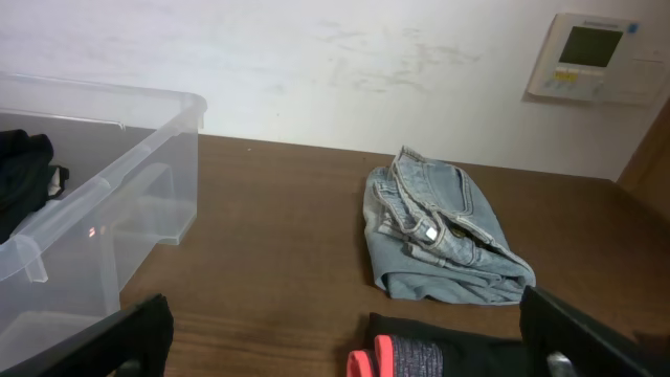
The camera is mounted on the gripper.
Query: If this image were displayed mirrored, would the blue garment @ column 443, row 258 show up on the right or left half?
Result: left
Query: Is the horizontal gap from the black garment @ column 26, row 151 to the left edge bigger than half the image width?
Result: no
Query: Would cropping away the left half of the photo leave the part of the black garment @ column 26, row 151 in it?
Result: no
